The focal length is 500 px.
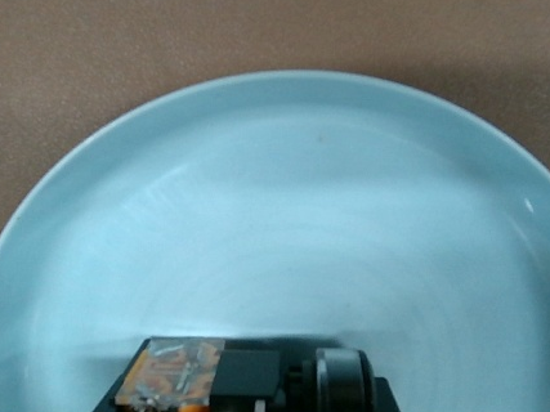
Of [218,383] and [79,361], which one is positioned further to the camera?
[79,361]

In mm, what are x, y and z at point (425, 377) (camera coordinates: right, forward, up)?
(45, 146, -52)

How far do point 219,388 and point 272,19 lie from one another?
9.7 cm

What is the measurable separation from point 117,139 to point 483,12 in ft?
0.337

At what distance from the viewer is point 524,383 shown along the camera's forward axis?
14.4 cm

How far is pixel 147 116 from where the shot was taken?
0.415ft

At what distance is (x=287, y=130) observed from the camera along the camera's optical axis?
131mm

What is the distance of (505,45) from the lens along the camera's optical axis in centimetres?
13.6

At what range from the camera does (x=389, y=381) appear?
14.7 cm

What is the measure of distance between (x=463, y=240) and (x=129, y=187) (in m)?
0.092

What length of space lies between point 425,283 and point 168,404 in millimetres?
76

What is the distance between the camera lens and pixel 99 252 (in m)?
0.140

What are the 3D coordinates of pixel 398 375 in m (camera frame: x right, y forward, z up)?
(0.037, 0.147, -0.051)

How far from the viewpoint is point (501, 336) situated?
0.142 meters

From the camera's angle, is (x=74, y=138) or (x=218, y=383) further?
(x=74, y=138)

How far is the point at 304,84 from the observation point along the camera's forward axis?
124mm

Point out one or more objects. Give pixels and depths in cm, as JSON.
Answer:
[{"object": "plate", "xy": [293, 233], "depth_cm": 13.9}]
